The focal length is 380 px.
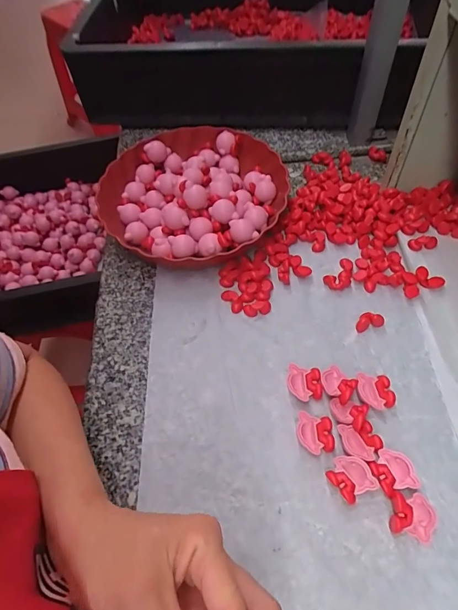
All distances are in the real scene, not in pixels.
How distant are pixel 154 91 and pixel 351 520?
0.712 metres

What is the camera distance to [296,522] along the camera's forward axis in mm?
328

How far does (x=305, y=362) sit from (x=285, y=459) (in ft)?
0.333

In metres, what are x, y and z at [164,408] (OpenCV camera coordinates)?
(-0.065, 0.105, 0.389)

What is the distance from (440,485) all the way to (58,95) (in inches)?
76.61

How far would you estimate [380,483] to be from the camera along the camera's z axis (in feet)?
1.085

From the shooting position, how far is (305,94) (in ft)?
1.980

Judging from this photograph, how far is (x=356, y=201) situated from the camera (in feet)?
1.597

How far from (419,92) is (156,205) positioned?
1.077 feet

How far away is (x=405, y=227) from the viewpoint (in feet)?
1.554

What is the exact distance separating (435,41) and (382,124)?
223mm

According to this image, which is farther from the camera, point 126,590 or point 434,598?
point 434,598

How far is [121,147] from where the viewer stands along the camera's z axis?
2.087 feet

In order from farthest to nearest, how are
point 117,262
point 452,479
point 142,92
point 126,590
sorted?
point 142,92 > point 117,262 > point 452,479 > point 126,590

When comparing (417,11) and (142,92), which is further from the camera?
(142,92)

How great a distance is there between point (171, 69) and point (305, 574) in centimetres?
59.9

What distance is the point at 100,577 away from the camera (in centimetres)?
18.4

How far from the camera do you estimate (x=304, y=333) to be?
1.385 feet

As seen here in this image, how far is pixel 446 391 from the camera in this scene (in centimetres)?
38.0

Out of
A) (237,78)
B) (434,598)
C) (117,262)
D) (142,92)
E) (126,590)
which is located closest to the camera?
(126,590)

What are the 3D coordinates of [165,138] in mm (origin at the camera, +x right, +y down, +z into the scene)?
(-94, -247, 570)

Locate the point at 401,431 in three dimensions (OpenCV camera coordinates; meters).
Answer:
(0.164, 0.120, 0.365)

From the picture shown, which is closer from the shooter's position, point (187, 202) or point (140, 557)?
point (140, 557)
